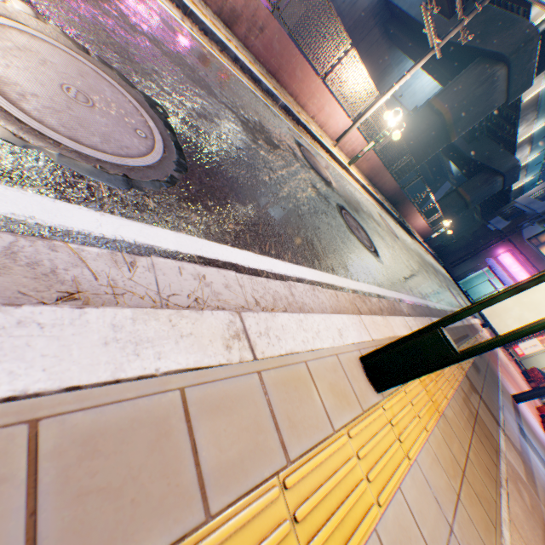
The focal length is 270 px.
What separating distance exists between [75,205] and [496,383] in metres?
8.07

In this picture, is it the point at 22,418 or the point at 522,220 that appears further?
the point at 522,220

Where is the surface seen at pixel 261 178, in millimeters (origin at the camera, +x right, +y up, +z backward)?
(-122, 1076, -3117)

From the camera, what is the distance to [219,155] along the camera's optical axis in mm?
2604

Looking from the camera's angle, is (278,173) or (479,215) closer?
(278,173)

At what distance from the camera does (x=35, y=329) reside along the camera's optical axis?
65cm

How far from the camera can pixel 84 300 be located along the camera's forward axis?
0.96 m

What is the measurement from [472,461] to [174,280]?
9.05ft

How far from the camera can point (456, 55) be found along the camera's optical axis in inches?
598

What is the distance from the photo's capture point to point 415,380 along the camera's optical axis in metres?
2.33

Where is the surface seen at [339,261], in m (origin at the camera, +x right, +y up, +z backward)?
(0.85, 0.13, -3.45)

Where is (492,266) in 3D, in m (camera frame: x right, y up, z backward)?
(21.50, 0.54, -26.61)

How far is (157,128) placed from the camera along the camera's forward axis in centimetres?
204

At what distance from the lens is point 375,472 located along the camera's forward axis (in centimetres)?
124

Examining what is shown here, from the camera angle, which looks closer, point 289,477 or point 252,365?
point 289,477

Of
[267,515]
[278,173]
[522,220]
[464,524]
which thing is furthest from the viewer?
[522,220]

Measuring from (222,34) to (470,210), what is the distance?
60.6 metres

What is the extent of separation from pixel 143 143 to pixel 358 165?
13.3 metres

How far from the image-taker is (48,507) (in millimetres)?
512

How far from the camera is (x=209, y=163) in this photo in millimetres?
2361

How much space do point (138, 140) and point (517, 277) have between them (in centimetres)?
3412

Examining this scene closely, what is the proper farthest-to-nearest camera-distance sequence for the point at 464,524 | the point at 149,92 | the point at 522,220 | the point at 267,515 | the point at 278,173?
1. the point at 522,220
2. the point at 278,173
3. the point at 149,92
4. the point at 464,524
5. the point at 267,515

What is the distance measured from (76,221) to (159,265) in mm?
368
